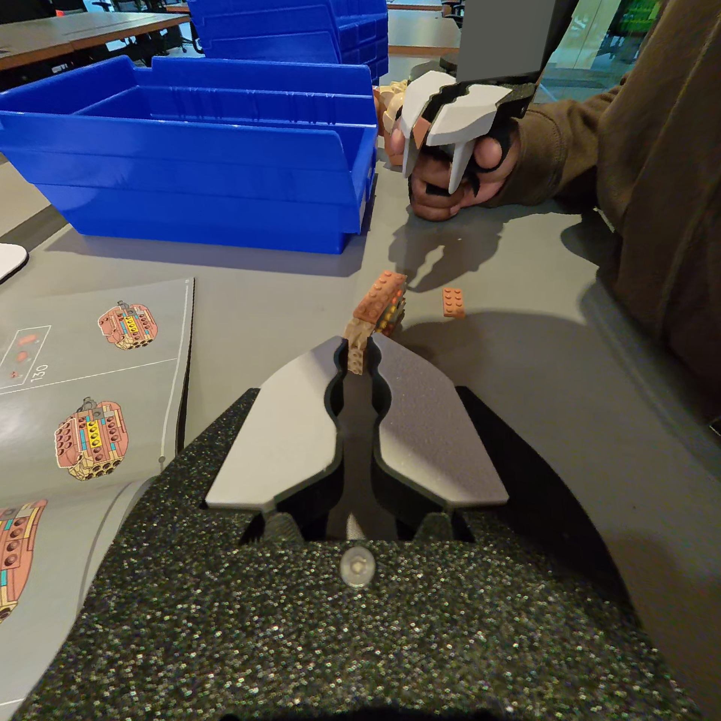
<question>Looking at this photo, would you say the spot at x=238, y=187 is nearer to the camera than the open instruction booklet near x=97, y=390? Yes or no?</question>
<answer>no</answer>
<question>What is the distance between the camera and the grey table near x=273, y=296? I need it in inches.</question>
<answer>10.0 in</answer>
<question>Which sits closer to the camera, the spot at x=637, y=148 or the partly built lego model near x=380, y=308, in this frame?</question>
<answer>the partly built lego model near x=380, y=308</answer>
<question>how far is it the partly built lego model near x=380, y=308 to the loose orange plate near x=453, y=302
I need it in inches.</question>
<answer>3.6 in</answer>
<question>In this picture, how far from the camera is the loose orange plate near x=453, y=302? I need it in inches.</question>
<answer>9.8 in</answer>
<question>what is distance of the spot at x=12, y=625 to the camera
I need it in inches.</question>
<answer>3.8 in</answer>
<question>Of the two, the spot at x=100, y=86 and the spot at x=94, y=714, which is closest to the camera?</question>
<answer>the spot at x=94, y=714</answer>
